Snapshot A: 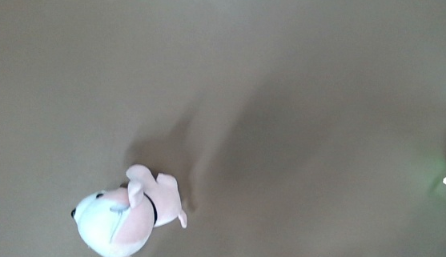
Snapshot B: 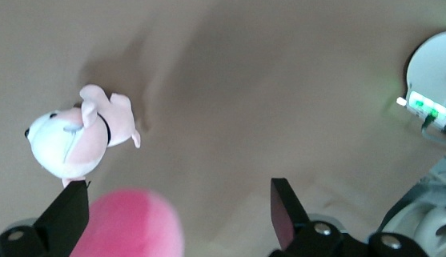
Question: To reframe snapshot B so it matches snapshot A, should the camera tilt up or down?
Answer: up

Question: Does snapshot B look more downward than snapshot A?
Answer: yes

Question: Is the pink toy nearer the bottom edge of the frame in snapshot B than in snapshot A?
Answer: no

